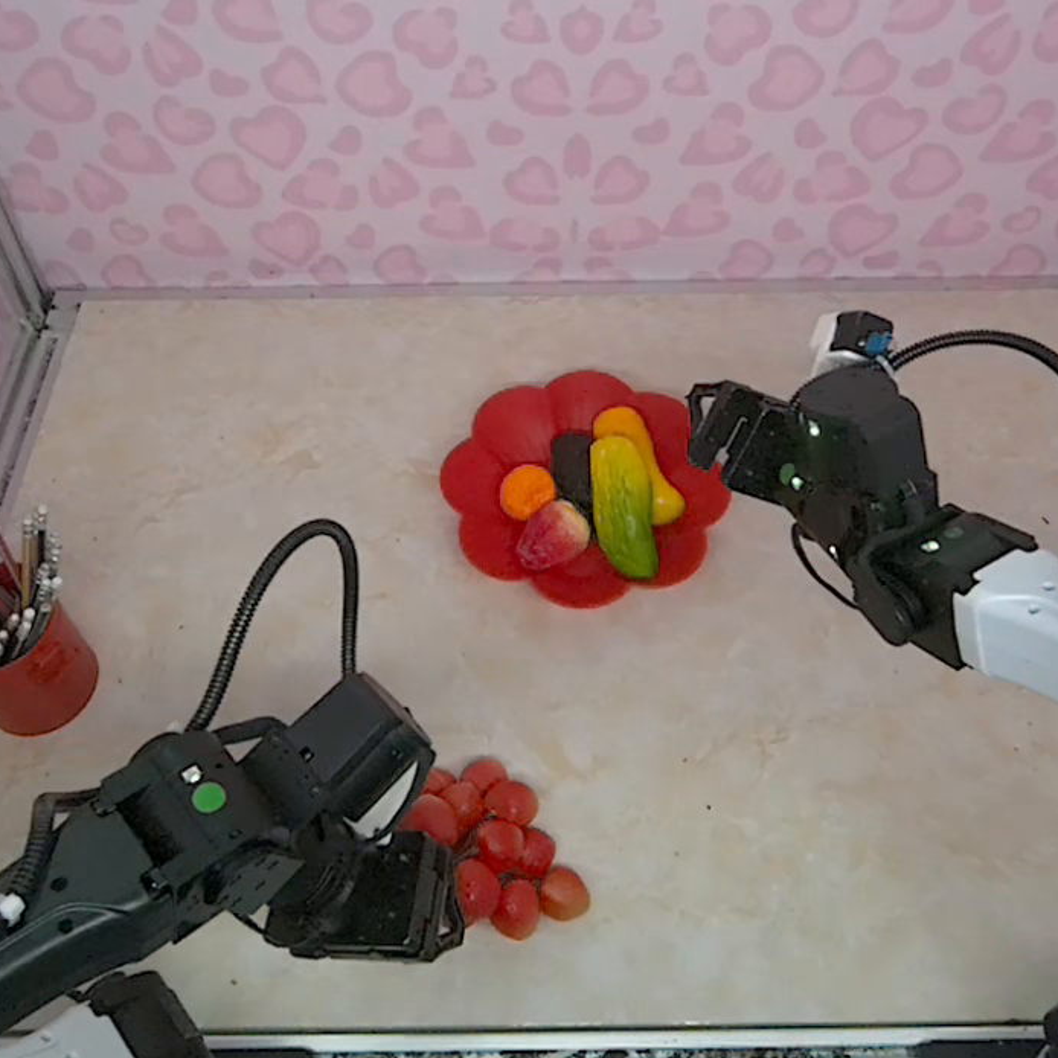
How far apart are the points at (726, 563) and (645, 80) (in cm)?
45.7
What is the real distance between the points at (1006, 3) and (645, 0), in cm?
32.3
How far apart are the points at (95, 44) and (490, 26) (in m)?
0.36
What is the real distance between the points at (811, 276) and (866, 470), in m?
0.64
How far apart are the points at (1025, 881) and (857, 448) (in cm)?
42.0
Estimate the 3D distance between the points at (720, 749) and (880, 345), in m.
0.36
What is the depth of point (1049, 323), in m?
1.22
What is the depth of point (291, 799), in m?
0.59
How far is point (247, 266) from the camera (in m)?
1.25
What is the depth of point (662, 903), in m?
0.83
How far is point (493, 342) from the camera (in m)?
1.19
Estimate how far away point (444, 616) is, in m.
0.99
